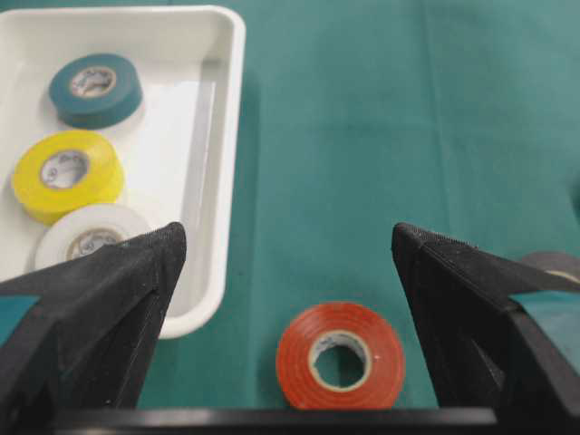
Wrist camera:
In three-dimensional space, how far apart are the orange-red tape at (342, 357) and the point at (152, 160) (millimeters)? 208 millimeters
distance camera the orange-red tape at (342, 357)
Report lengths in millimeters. 353 millimeters
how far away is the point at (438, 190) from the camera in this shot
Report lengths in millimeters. 423 millimeters
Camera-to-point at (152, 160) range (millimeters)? 443 millimeters
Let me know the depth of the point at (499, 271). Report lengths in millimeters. 115 millimeters
